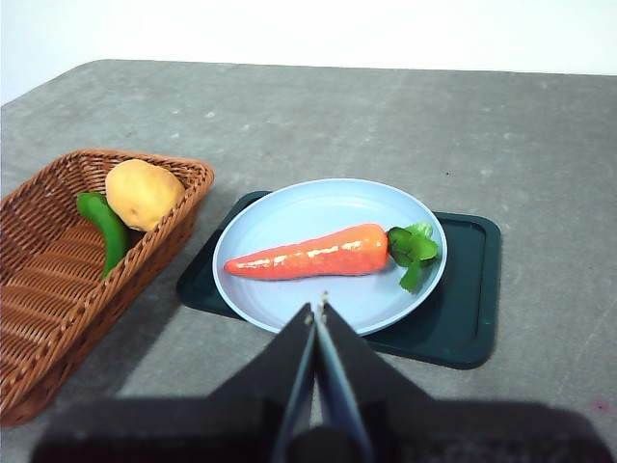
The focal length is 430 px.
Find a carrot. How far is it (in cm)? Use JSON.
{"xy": [318, 261], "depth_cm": 35.2}
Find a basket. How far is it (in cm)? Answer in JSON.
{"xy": [58, 290], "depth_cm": 39.6}
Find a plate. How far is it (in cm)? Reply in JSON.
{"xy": [290, 206], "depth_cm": 43.0}
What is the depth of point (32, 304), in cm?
38.7
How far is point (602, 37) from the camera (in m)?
0.58
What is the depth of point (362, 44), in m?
0.70
